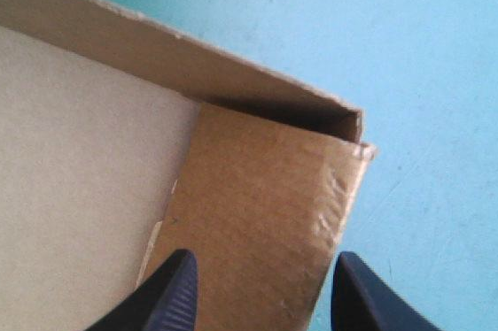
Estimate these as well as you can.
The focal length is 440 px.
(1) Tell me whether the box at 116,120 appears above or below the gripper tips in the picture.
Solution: above
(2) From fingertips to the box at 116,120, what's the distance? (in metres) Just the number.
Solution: 0.136
